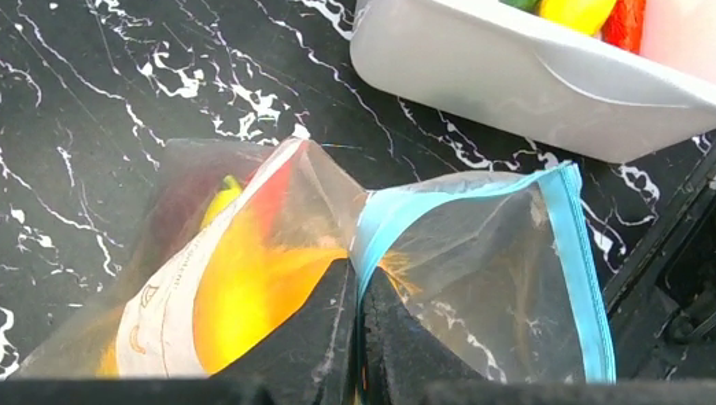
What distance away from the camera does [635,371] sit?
44.8cm

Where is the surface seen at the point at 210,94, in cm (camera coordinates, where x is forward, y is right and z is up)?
(40.8, -10.1, 7.4)

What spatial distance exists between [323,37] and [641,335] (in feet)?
1.111

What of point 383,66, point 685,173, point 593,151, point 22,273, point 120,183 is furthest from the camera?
point 685,173

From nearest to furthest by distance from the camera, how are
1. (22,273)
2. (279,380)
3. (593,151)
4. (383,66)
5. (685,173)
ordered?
(279,380), (22,273), (383,66), (593,151), (685,173)

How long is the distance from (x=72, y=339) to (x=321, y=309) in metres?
0.278

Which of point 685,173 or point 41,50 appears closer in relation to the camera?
point 41,50

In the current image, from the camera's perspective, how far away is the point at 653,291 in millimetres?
477

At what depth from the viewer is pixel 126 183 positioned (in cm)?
37.1

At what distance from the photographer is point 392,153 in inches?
17.31

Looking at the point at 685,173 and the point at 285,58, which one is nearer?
the point at 285,58

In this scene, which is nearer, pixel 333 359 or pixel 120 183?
pixel 333 359

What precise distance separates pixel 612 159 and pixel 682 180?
0.307 ft

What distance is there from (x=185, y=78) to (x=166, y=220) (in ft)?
0.336

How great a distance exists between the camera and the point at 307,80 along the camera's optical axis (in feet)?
1.430

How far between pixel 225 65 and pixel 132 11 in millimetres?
72

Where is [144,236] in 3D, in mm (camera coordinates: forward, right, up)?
(359, -128, -21)

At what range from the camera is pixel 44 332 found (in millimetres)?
331

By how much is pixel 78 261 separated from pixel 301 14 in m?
0.239

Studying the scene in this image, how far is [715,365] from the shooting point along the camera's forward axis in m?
0.471

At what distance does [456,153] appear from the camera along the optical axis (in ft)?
1.501

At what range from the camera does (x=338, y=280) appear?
4.90 inches

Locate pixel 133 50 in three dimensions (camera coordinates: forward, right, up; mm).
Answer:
(400, -151, 103)
